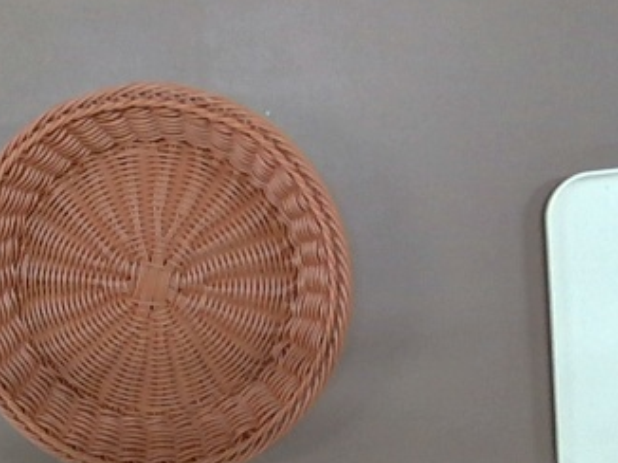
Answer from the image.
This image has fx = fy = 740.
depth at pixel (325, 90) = 0.588 metres.
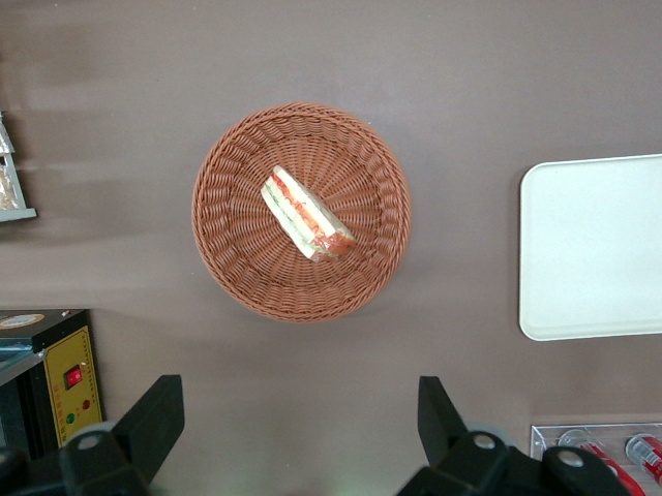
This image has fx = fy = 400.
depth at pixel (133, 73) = 0.557 metres.
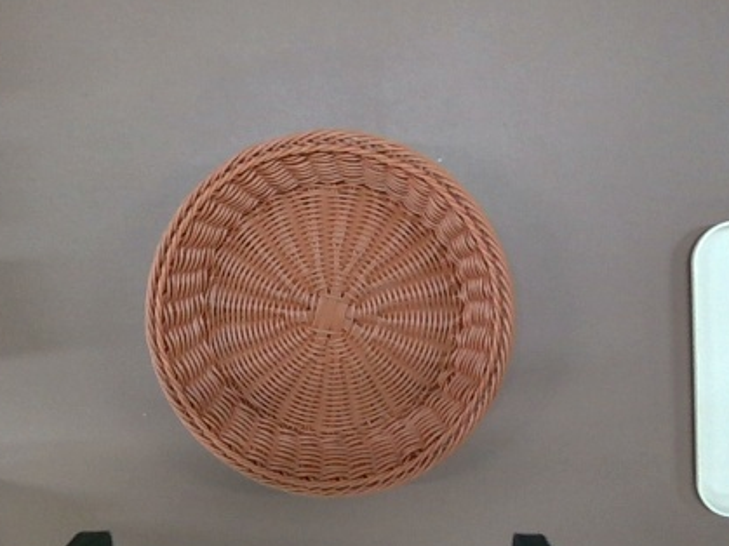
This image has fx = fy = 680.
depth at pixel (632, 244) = 0.584 metres.
